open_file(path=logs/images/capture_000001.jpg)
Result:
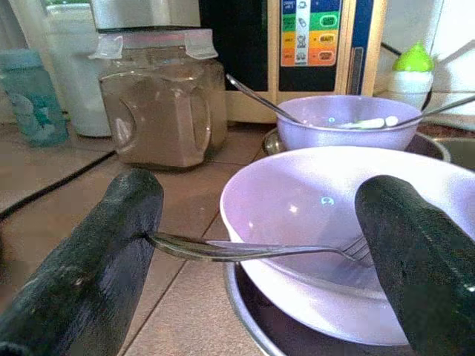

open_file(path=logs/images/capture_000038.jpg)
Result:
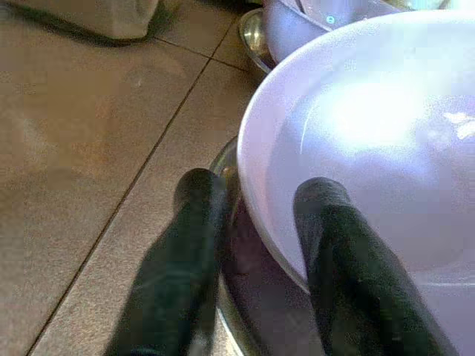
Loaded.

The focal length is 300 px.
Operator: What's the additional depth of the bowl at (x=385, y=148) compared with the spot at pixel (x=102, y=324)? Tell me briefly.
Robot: Something like 1.9 inches.
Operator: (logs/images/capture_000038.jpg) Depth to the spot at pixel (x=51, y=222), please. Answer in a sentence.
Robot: It's about 5.1 inches away.
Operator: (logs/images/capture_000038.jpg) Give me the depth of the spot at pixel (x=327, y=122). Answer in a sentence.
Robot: That's 6.1 inches.
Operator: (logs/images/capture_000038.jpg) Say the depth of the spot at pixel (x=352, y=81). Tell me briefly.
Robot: Somewhere near 6.0 inches.
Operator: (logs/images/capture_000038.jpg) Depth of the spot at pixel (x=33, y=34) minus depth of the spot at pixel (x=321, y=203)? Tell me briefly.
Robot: Something like 4.8 inches.
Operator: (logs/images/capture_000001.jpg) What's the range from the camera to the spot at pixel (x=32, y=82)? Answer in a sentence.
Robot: That's 16.1 inches.
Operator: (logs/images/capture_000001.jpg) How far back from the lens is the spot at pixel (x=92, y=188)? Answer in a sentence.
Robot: I'd say 12.6 inches.
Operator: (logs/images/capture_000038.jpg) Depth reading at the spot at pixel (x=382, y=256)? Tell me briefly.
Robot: Around 2.4 inches.
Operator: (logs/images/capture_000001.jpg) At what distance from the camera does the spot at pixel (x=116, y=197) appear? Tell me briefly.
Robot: Estimated at 3.2 inches.
